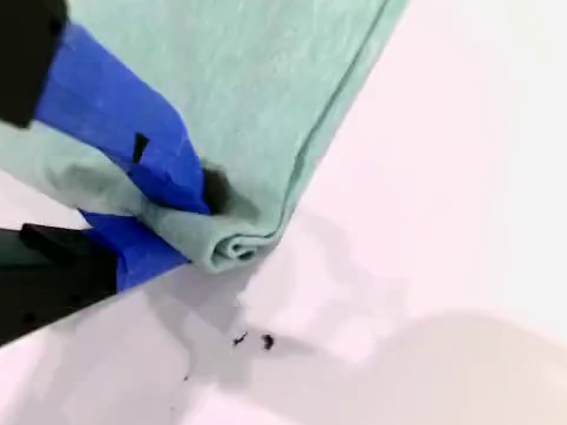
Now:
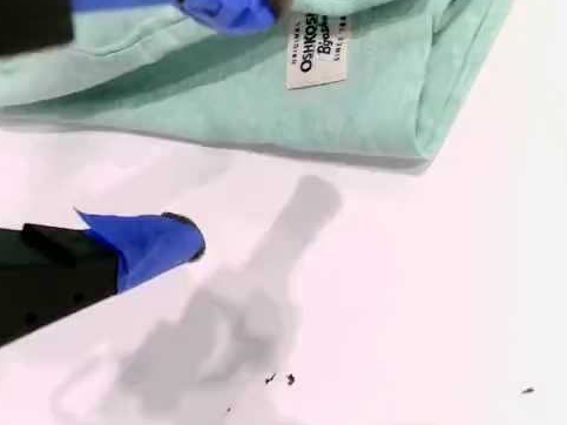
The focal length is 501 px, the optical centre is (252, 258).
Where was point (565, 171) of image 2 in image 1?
out of view
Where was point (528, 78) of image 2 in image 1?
out of view
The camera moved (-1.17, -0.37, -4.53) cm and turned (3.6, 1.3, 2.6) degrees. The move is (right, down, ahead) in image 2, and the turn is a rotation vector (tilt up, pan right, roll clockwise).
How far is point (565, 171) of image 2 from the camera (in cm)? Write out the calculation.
Match in image 1: out of view, so can't triangulate
Depth ≈ 13.2 cm
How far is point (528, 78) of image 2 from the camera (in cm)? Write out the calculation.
Match in image 1: out of view, so can't triangulate
Depth ≈ 13.8 cm
